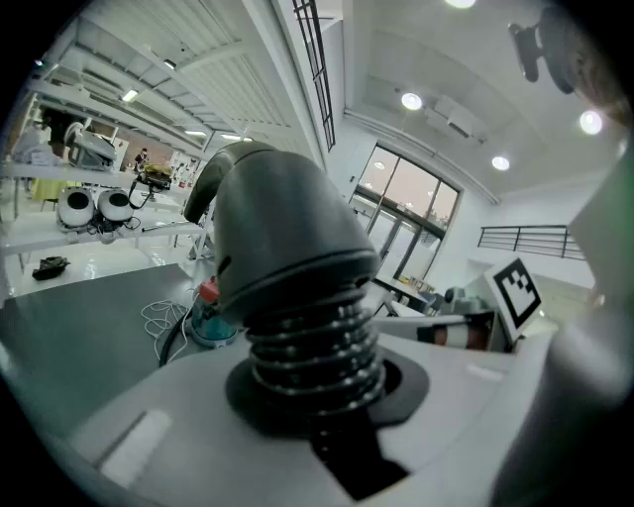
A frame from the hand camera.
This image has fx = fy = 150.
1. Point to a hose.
(x=315, y=354)
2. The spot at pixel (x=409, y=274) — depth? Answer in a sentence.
Seen from the camera, the spot at pixel (x=409, y=274) lies at a depth of 15 ft.
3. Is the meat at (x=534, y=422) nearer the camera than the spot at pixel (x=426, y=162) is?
I can't find the meat in this picture.
